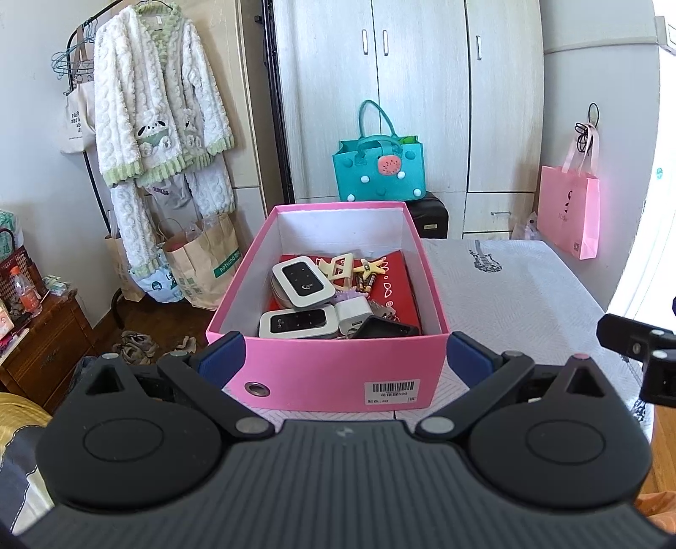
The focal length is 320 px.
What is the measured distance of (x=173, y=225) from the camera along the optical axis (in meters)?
1.474

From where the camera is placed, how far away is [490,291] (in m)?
0.440

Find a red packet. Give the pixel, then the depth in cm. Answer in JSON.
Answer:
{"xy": [395, 283], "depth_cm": 43.1}

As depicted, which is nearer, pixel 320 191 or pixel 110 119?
pixel 110 119

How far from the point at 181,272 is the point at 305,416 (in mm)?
1028

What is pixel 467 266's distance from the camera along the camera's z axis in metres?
0.502

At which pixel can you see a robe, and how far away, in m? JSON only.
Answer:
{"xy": [156, 106], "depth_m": 0.793}

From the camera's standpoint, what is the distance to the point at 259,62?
3.823ft

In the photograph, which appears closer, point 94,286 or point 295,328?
point 295,328

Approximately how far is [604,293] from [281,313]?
3.161 ft

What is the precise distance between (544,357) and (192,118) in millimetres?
1237

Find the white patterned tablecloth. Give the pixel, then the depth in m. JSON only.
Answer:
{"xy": [507, 287], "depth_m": 0.445}

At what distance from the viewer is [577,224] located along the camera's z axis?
0.792 meters

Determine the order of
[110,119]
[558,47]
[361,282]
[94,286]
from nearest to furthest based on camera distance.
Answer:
[361,282] < [110,119] < [558,47] < [94,286]

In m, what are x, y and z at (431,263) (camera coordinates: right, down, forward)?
(0.151, 0.004, 0.516)

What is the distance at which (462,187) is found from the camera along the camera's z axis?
1.210m

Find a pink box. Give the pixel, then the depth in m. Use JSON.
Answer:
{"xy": [338, 372], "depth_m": 0.254}

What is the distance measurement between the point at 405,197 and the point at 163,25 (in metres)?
1.086

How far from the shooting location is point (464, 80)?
97.9 centimetres

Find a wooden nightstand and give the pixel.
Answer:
(42,338)

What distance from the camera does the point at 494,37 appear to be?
0.869 metres

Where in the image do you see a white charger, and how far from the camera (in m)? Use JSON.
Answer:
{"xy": [353, 315], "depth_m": 0.368}

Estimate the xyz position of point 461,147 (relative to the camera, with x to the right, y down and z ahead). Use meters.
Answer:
(0.471, -0.444, 1.121)
